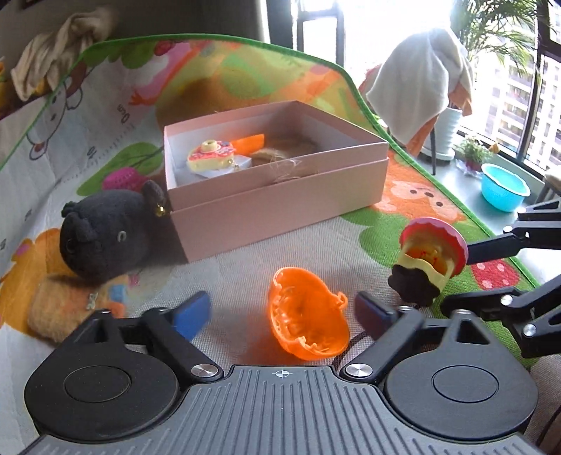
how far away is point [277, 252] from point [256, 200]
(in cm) 4.6 centimeters
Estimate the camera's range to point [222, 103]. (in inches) 15.0 inches
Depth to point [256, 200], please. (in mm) 194 millimeters
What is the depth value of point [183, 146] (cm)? 32.0 centimeters
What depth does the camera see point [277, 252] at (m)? 0.210 meters
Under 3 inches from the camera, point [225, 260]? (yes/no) No
